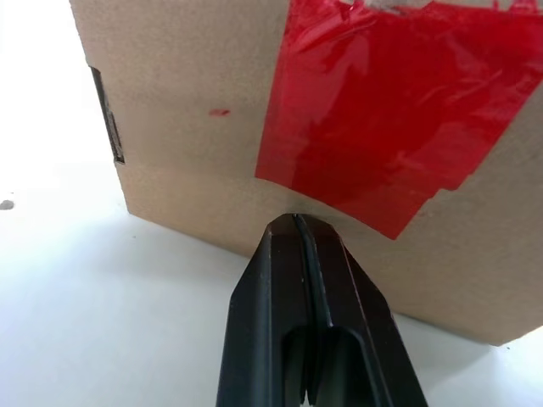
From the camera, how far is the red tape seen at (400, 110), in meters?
Roughly 0.07 m.
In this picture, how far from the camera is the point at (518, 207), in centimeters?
Its depth is about 7 cm.
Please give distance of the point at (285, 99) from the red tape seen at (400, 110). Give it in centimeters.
2 cm
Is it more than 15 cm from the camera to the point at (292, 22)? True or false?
False.
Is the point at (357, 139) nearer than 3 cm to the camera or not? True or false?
False.
